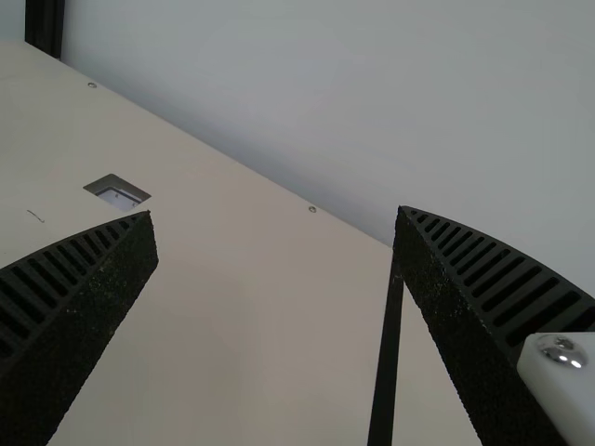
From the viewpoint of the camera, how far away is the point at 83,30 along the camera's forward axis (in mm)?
651

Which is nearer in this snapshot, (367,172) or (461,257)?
(461,257)

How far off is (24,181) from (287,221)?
333mm

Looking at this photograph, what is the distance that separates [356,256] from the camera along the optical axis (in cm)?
56.5

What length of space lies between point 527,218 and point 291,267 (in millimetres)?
413

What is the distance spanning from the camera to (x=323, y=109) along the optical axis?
0.61 meters

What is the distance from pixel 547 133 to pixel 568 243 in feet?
0.66

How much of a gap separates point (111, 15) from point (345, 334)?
25.67 inches

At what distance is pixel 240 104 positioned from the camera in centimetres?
64.1

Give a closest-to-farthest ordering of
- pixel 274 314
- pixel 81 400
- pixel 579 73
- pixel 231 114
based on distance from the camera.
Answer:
pixel 81 400
pixel 274 314
pixel 579 73
pixel 231 114

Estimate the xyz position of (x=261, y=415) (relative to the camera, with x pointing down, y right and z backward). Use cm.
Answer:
(16.8, -3.2, -31.5)

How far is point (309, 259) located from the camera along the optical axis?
51.1 cm

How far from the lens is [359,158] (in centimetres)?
63.1

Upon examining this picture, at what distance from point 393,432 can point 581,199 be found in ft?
1.55

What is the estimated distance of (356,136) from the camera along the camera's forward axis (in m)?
0.61

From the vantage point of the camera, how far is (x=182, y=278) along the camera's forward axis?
15.52 inches

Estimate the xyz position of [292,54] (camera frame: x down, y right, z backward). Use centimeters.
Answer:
(-26.9, -0.9, -58.0)

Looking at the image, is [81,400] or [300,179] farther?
[300,179]

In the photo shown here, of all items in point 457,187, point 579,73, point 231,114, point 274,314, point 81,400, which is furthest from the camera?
point 231,114

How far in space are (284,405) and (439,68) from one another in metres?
0.49

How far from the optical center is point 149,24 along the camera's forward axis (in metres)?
0.62

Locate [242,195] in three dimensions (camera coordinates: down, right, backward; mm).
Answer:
(-42, -86, -563)

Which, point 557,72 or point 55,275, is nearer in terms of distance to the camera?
point 55,275
